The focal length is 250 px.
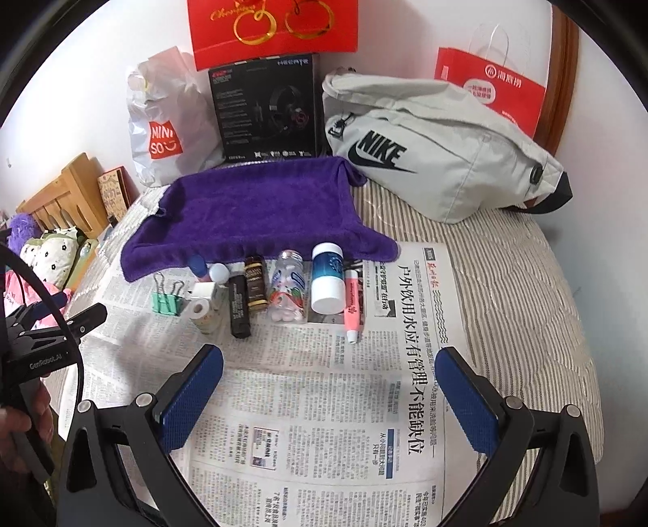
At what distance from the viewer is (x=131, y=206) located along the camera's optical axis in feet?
1.427

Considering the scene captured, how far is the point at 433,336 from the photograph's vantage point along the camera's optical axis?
0.245 metres

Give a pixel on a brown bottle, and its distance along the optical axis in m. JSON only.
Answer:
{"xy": [256, 285], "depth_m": 0.282}

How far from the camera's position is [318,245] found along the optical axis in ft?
0.952

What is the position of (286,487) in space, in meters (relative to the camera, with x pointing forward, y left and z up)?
(0.156, 0.037, -0.183)

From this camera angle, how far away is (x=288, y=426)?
0.625ft

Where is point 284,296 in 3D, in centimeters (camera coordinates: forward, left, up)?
(24.0, 4.4, -2.0)

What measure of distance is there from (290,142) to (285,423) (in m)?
0.489

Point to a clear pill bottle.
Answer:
(288,290)

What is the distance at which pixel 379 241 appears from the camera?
29.9 centimetres

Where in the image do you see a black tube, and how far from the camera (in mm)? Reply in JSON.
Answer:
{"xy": [239, 310], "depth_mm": 259}

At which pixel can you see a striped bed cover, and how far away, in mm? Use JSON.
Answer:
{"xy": [506, 292], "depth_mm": 280}

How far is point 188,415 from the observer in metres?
0.069

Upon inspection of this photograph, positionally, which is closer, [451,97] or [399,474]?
[399,474]

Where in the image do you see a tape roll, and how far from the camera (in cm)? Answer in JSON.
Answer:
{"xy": [201, 310], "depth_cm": 24.8}

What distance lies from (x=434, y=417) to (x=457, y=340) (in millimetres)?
89

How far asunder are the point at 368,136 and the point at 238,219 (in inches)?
9.93

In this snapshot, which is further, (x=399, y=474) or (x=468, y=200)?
(x=468, y=200)

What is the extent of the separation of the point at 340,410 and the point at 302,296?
0.409ft

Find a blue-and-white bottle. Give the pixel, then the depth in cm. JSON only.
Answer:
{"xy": [328, 281], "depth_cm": 25.6}

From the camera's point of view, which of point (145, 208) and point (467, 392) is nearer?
point (467, 392)

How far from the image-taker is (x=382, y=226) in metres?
0.357

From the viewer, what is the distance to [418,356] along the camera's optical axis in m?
0.231
